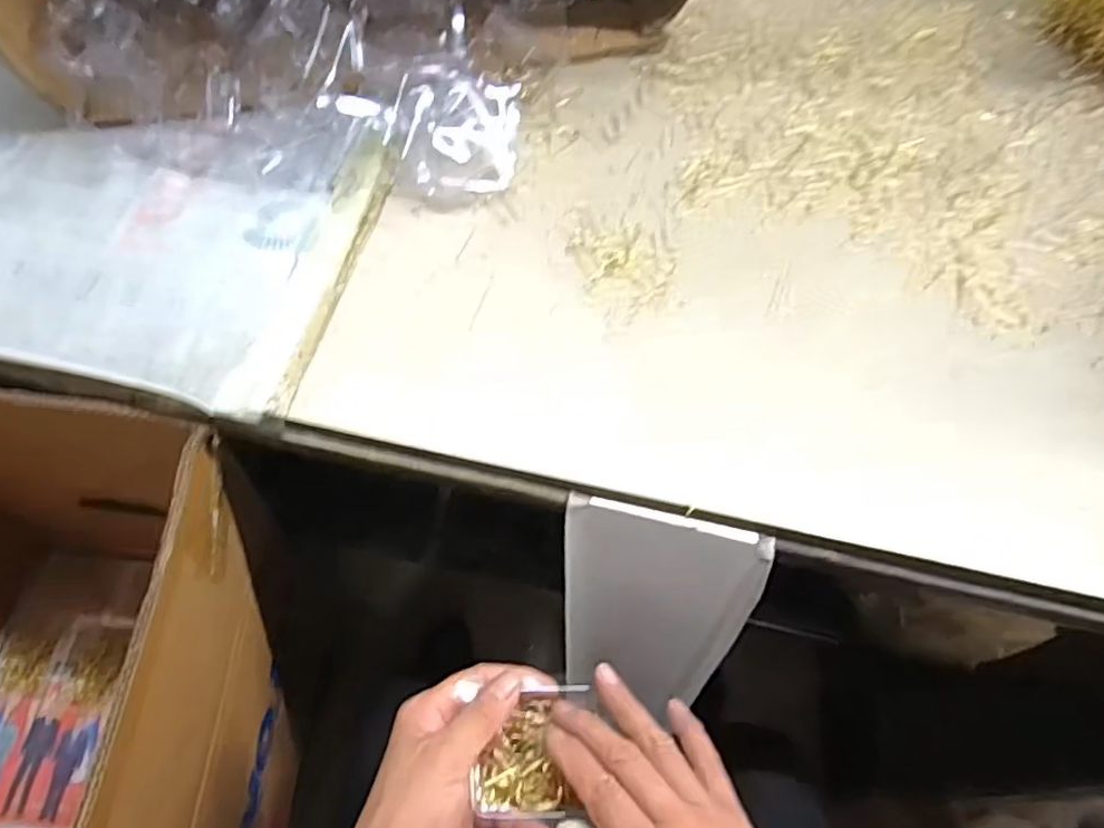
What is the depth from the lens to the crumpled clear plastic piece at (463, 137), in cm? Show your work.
Edges: (456, 69), (456, 204)
Physical size parallel to the image plane ≈ 10.2 cm
Apparent size = 204 - 69 = 135 px
Focal length ≈ 660 px
Distance from the camera = focal length · physical size / apparent size = 660 · 10.2 / 135 = 49.9 cm
